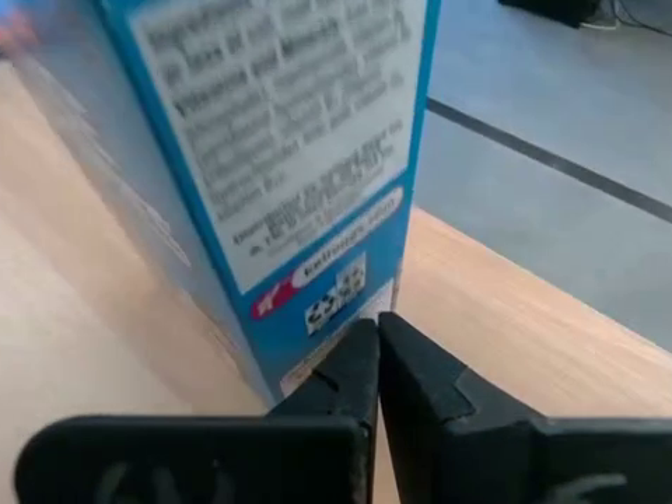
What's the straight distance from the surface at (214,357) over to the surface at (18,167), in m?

Approximately 0.135 meters

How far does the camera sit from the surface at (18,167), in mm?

Approximately 196 millimeters

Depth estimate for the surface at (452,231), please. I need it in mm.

Approximately 166 millimeters

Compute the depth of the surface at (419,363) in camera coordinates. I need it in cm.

Approximately 7.6 centimeters

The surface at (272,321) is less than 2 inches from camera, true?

Nope

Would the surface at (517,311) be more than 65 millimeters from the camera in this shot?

Yep

